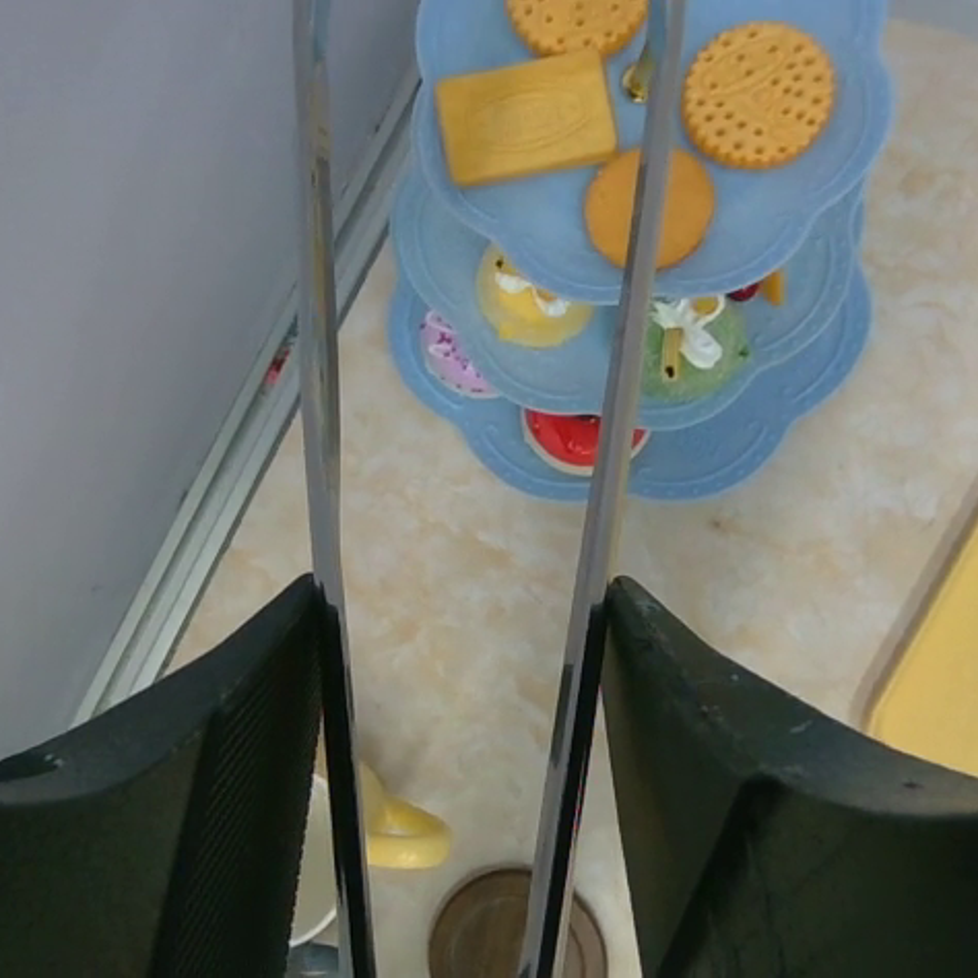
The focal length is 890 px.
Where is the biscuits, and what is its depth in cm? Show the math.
Position in the image: (756, 93)
Edge pixels: (683, 94), (834, 94)
Size in the image = 834 - 683 = 151 px
Physical size ~ 4.6 cm
Distance from the camera = focal length * physical size / size in the image = 890 * 4.6 / 151 = 27.1 cm
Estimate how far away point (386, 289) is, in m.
0.527
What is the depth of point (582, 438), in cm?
45.3
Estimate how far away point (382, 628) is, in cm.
49.1
